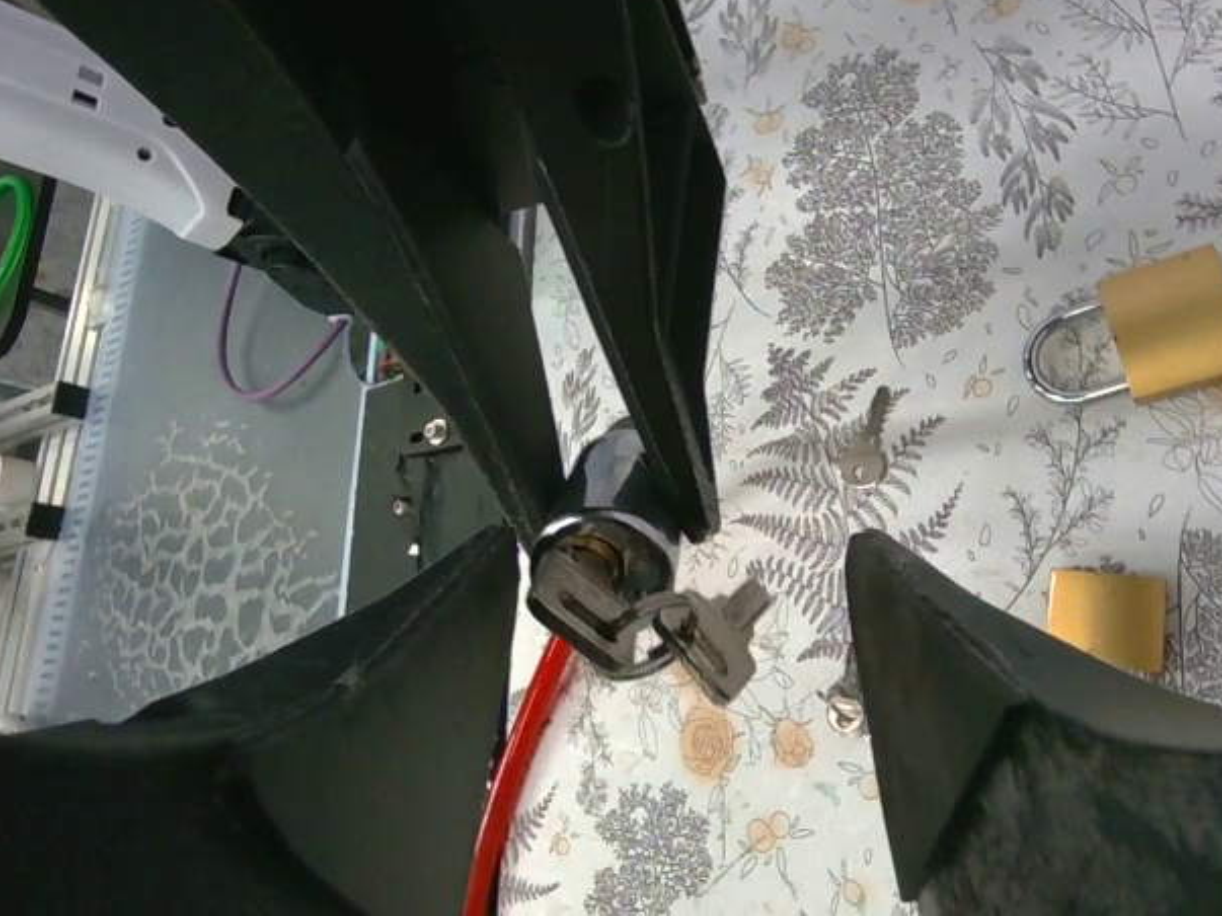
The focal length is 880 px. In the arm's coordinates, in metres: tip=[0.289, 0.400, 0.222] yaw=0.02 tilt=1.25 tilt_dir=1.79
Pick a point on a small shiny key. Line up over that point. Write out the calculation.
Small shiny key: at (706, 631)
Spot straight below the gripper: (682, 547)
Gap right in the picture ≈ 0.006 m
Gap up in the picture ≈ -0.014 m
Picture right, in the arm's axes = (cos(yaw), sin(yaw)) = (cos(0.02), sin(0.02)) = (1.000, 0.020)
Picture up, in the arm's axes = (-sin(yaw), cos(yaw)) = (-0.020, 1.000)
Move = gap right * picture right + gap up * picture up = 0.006 * (1.000, 0.020) + (-0.014) * (-0.020, 1.000) = (0.006, -0.014) m
Target = tip + move = (0.289, 0.400) + (0.006, -0.014) = (0.295, 0.386) m
Distance to move = sqrt(0.006^2 + (-0.014)^2) = 0.015 m
Lined up before the move (within 0.02 m)? 0.015 < 0.02, so yes
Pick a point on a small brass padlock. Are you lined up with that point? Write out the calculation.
Small brass padlock: at (1164, 302)
Spot straight below the gripper: (682, 547)
Gap right in the picture ≈ 0.076 m
Gap up in the picture ≈ 0.109 m
Picture right, in the arm's axes = (cos(yaw), sin(yaw)) = (cos(0.02), sin(0.02)) = (1.000, 0.020)
Picture up, in the arm's axes = (-sin(yaw), cos(yaw)) = (-0.020, 1.000)
Move = gap right * picture right + gap up * picture up = 0.076 * (1.000, 0.020) + 0.109 * (-0.020, 1.000) = (0.074, 0.111) m
Target = tip + move = (0.289, 0.400) + (0.074, 0.111) = (0.363, 0.511) m
Distance to move = sqrt(0.074^2 + 0.111^2) = 0.133 m
Lined up (within 0.02 m)? 0.133 >= 0.02, so no
